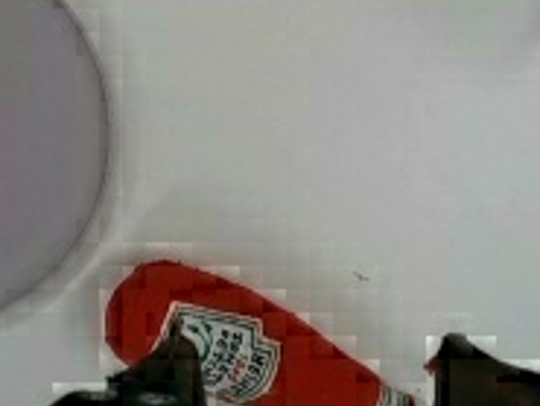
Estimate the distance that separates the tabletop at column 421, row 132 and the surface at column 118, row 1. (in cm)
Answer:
20.9 centimetres
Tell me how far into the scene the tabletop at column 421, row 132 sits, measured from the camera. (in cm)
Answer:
59.0 centimetres
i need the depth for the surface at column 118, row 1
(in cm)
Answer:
55.5 centimetres
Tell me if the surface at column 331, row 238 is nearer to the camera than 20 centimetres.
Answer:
nope
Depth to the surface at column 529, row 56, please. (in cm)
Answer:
60.5 centimetres
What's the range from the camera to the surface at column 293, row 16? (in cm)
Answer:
57.9 centimetres
